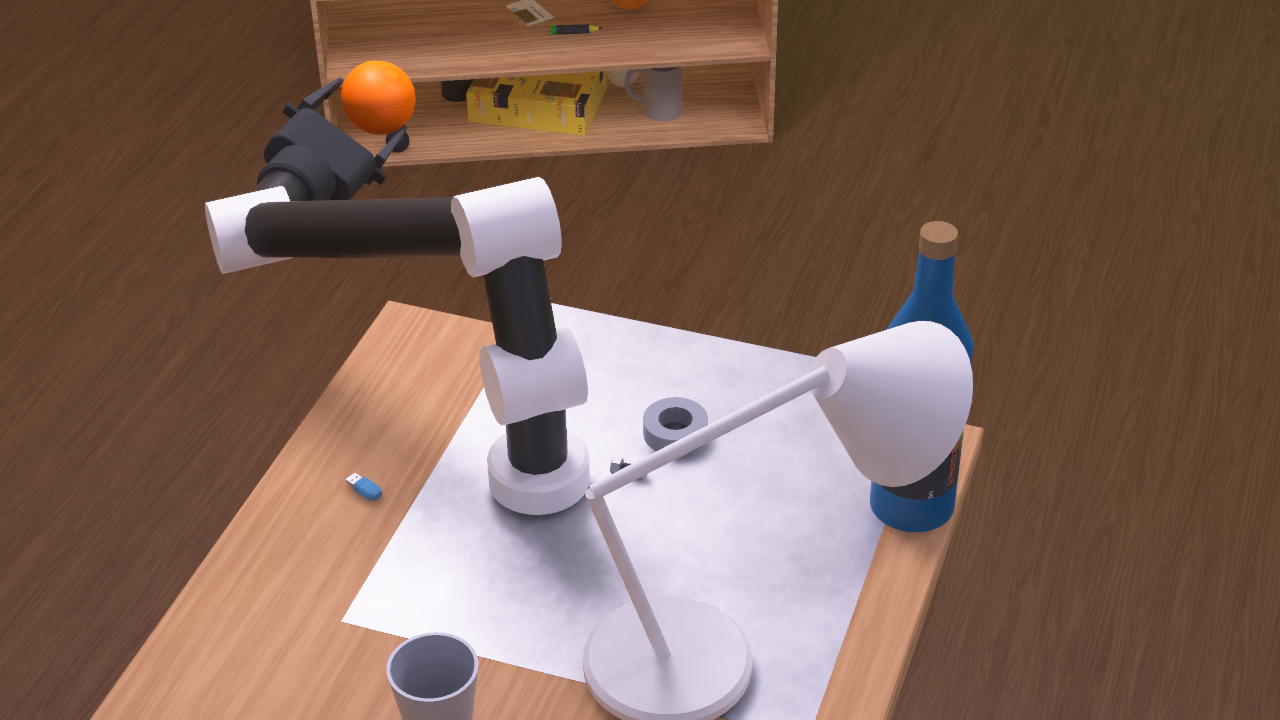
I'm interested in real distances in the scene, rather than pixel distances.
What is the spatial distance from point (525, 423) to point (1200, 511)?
1518 millimetres

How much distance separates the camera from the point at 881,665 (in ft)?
5.65

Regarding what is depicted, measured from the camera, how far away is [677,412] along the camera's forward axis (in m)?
1.95

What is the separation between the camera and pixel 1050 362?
129.14 inches

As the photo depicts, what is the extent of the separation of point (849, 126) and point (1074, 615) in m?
1.24

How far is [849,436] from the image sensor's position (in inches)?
63.04

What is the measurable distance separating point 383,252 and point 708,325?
1.54m

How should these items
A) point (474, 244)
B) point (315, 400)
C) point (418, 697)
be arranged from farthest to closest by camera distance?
1. point (315, 400)
2. point (474, 244)
3. point (418, 697)

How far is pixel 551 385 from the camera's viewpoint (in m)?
1.78

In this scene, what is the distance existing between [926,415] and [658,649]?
0.30 metres

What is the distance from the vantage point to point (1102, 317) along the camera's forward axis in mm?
3366

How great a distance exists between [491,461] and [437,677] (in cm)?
25.6

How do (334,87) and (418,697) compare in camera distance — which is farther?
(334,87)

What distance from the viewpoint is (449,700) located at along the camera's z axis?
1603 millimetres

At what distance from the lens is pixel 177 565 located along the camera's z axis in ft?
9.70

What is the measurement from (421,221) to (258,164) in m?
1.99

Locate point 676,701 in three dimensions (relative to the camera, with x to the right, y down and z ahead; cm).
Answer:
(2.9, 27.4, 167.1)

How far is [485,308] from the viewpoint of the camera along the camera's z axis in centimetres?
340.2

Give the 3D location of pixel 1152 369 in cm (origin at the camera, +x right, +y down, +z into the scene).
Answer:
(80.3, 1.5, 326.4)

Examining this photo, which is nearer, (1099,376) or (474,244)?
(474,244)

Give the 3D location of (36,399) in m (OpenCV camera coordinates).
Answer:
(-0.939, 0.061, 3.239)

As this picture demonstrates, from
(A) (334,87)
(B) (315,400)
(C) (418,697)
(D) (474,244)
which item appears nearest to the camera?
(C) (418,697)
